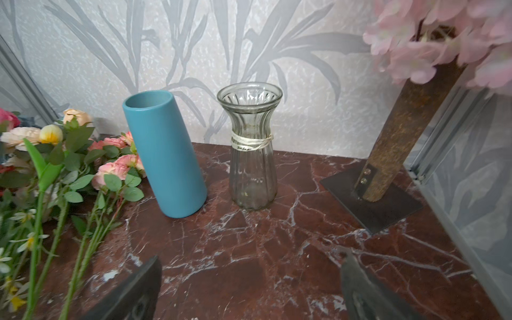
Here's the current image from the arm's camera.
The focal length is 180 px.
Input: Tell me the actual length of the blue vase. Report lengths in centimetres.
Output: 22.0 cm
